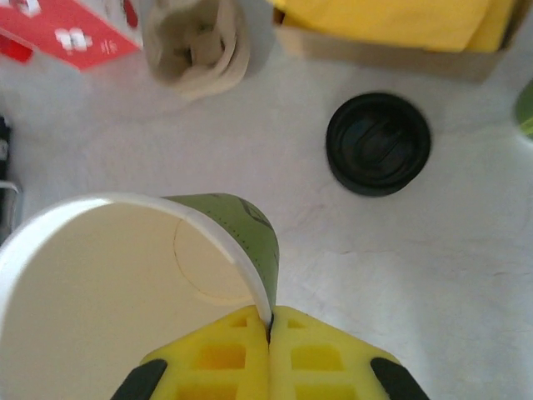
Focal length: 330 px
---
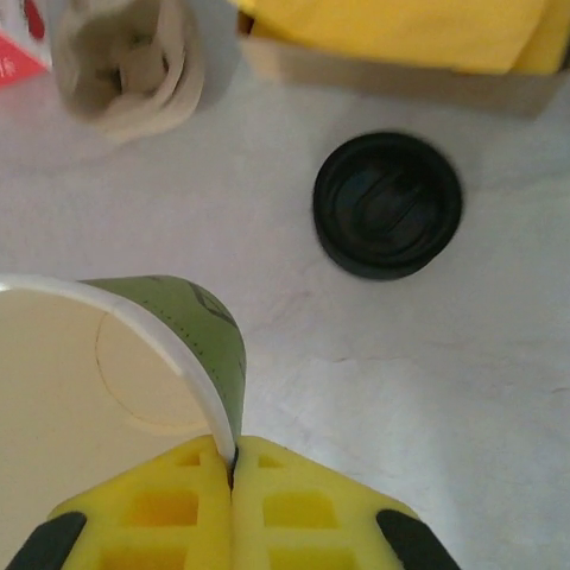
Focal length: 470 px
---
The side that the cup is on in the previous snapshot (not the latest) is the left.
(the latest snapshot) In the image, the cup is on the left.
